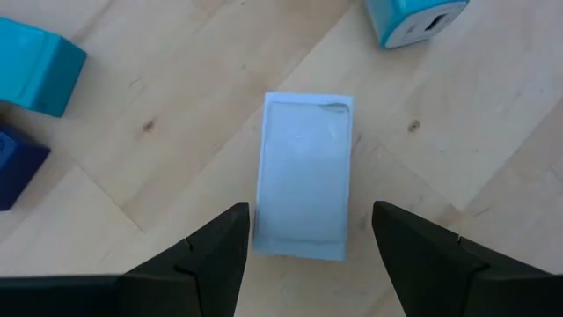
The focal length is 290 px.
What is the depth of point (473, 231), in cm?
12.9
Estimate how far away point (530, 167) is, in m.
0.13
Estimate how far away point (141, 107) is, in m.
0.15
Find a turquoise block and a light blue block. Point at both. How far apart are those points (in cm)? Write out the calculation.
Turquoise block: pixel (41, 60), depth ≈ 12.4 cm
Light blue block: pixel (407, 20), depth ≈ 11.1 cm
Gap in the image plane ≈ 15.5 cm
Depth gap = 12.4 - 11.1 = 1.3 cm
Total distance = sqrt(gap in the image plane^2 + depth gap^2) = sqrt(15.5^2 + 1.3^2) = 15.6 cm
